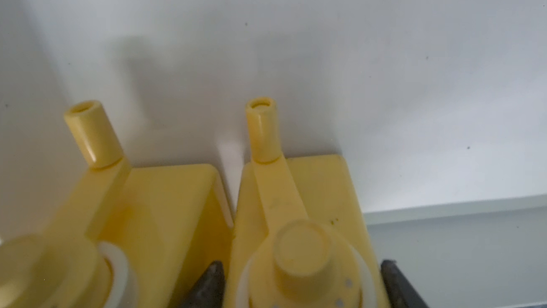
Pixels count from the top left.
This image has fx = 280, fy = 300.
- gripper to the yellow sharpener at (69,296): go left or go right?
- Left, I think.
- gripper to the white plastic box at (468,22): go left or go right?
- Right, I think.
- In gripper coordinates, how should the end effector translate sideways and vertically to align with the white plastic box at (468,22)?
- Move 6.4 centimeters to the right and 6.9 centimeters up.
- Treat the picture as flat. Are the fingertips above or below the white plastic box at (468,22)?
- The fingertips appear below the white plastic box at (468,22) in the picture.
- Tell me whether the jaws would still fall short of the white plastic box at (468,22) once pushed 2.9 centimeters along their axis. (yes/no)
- yes
